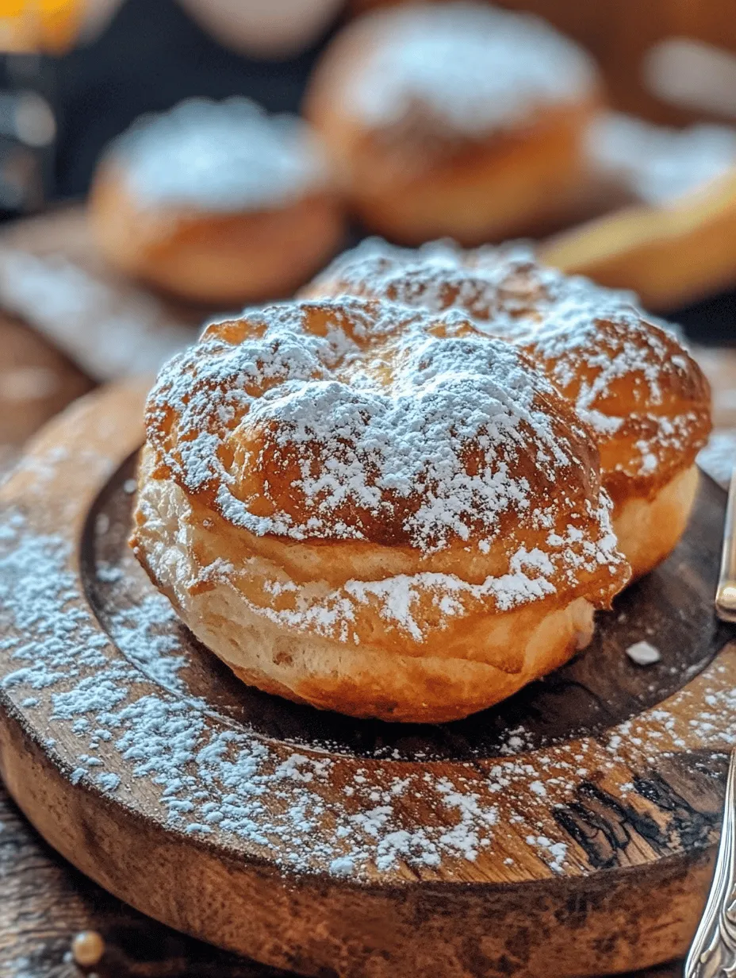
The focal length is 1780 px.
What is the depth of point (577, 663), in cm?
35.2
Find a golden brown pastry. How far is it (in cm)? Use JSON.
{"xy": [373, 509], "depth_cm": 31.5}
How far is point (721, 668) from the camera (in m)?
0.348
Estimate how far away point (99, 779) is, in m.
0.317
